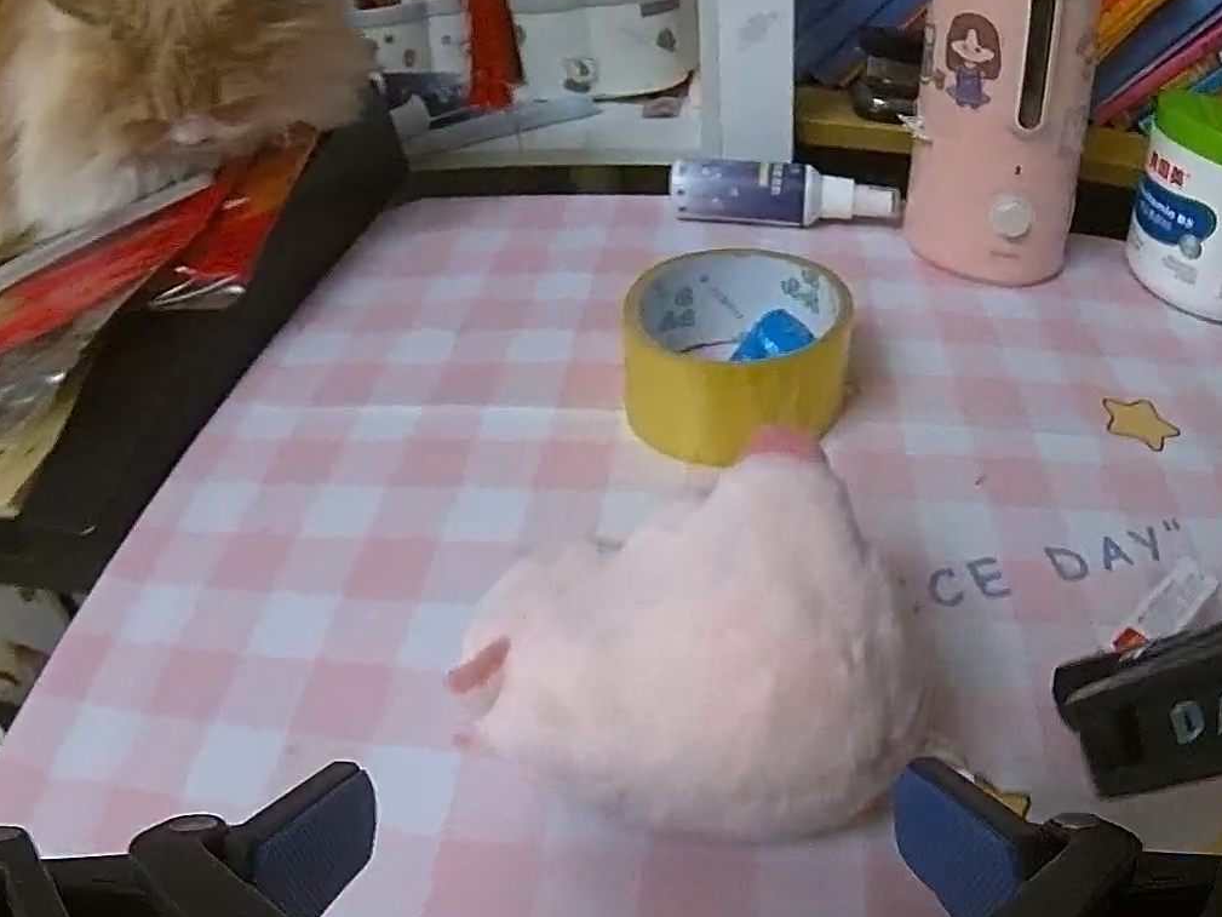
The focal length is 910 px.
Drawing a vertical line through the pink cylinder at pixel <1014, 16>, how many of the pink plush toy and the pink cylinder at pixel <1014, 16> lie strictly to its right in the picture: one or none? -> None.
If this photo were converted to a disparity image with closer points shown lighter, which would be darker, the pink plush toy or the pink cylinder at pixel <1014, 16>? -> The pink cylinder.
If the camera were focused on the pink plush toy, would switching to the pink cylinder at pixel <1014, 16> mean focusing farther away? -> Yes.
If the pink cylinder at pixel <1014, 16> stays put and the pink plush toy is nudged sideways toward it, is the pink plush toy nudged right or left? -> Right.
